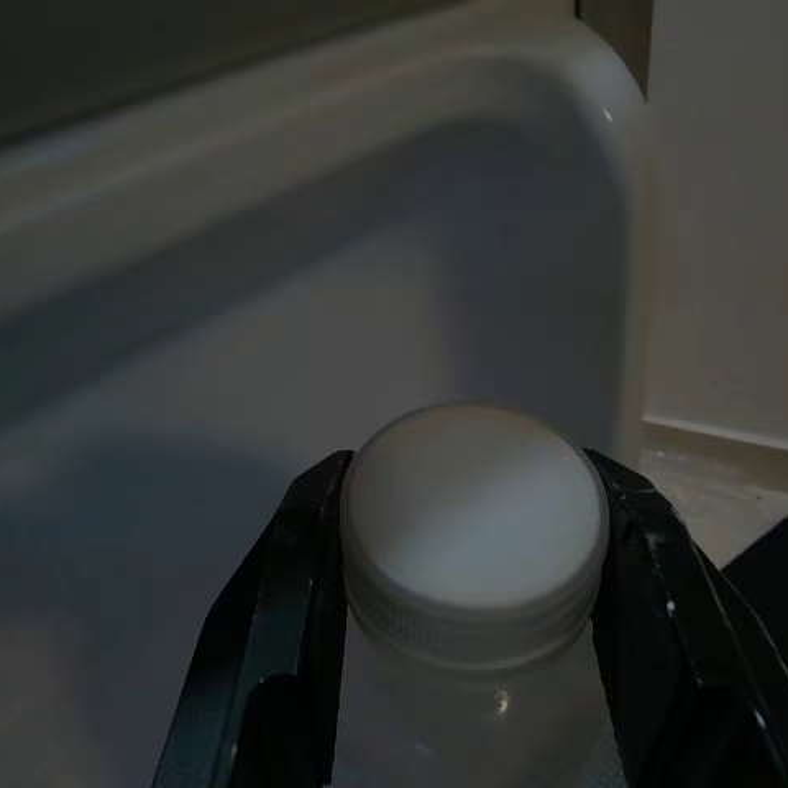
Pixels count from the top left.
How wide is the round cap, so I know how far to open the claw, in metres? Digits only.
0.034
